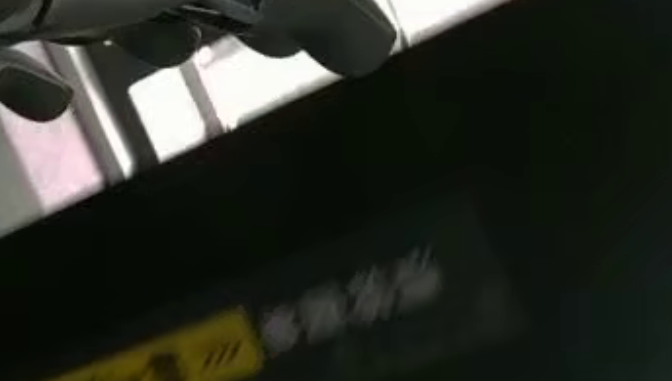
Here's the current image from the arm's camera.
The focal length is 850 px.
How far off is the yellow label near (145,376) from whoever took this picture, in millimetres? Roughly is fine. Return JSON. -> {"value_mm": 306}
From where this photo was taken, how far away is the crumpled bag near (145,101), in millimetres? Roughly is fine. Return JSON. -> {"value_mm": null}
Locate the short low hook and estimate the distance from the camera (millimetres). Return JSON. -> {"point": null, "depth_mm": null}
